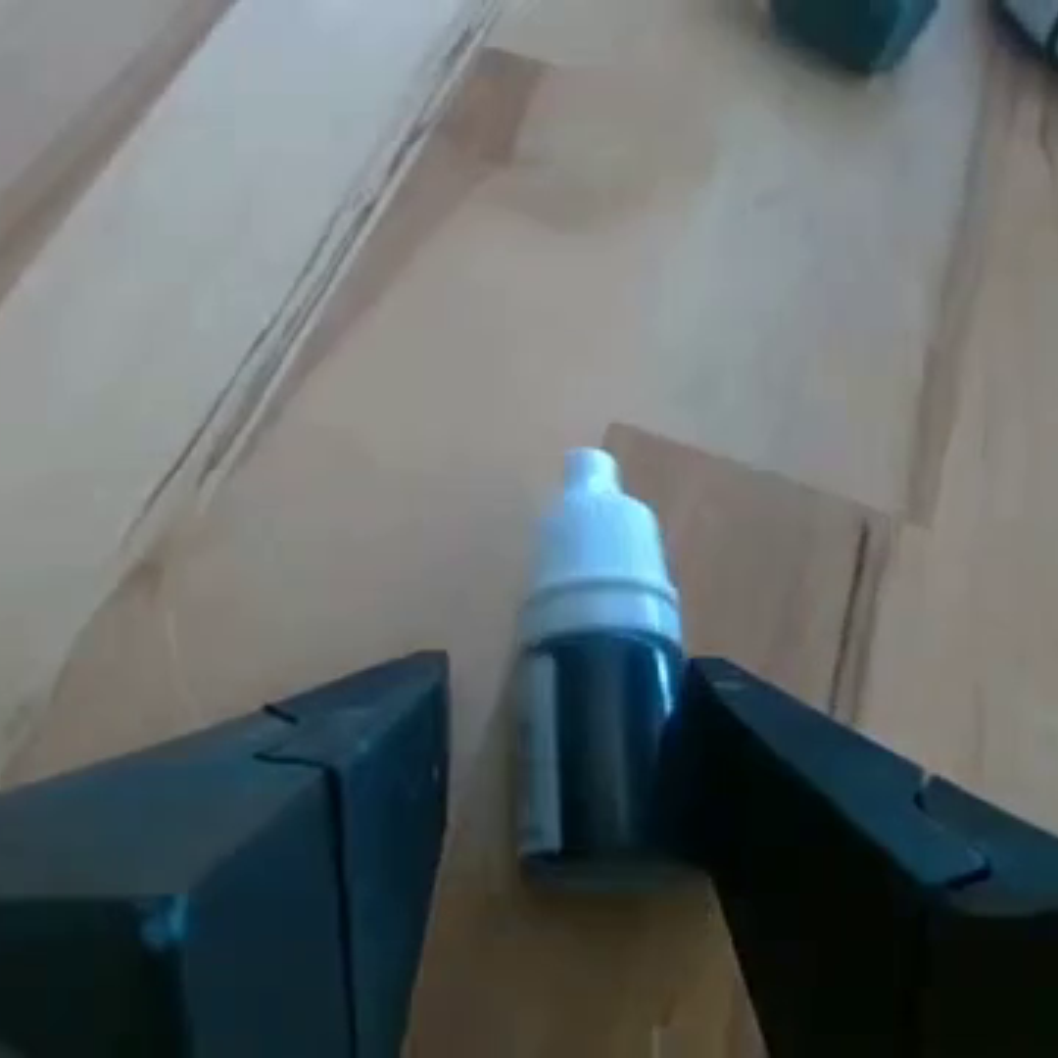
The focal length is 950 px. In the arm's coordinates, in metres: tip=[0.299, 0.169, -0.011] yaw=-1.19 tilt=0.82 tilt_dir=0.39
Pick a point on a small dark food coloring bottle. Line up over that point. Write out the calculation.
Small dark food coloring bottle: pixel (592, 700)
Where the gripper would land: (582, 690)
Error right in the picture ≈ -0.001 m
Error up in the picture ≈ -0.004 m
Picture right, in the arm's axes = (cos(yaw), sin(yaw)) = (cos(-1.19), sin(-1.19)) = (0.372, -0.928)
Picture up, in the arm's axes = (-sin(yaw), cos(yaw)) = (0.928, 0.372)
Move = error right × picture right + error up × picture up = -0.001 × (0.372, -0.928) + (-0.004) × (0.928, 0.372) = (-0.004, -0.001) m
Target = tip + move = (0.299, 0.169) + (-0.004, -0.001) = (0.295, 0.168) m
Length of the move = √((-0.004)² + (-0.001)²) = 0.004 m
Lined up before moving (within 0.02 m)? 0.004 < 0.02, so yes
